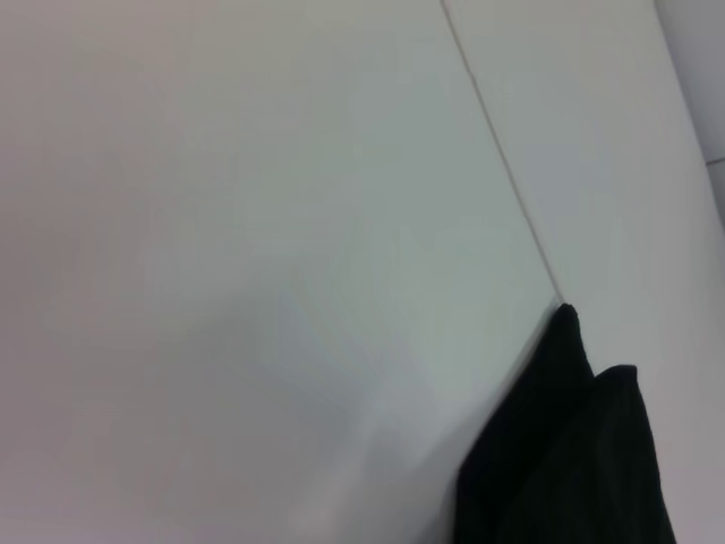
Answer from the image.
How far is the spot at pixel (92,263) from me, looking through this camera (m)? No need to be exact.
0.14m
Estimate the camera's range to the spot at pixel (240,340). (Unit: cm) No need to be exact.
16cm
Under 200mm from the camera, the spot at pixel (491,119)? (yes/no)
no
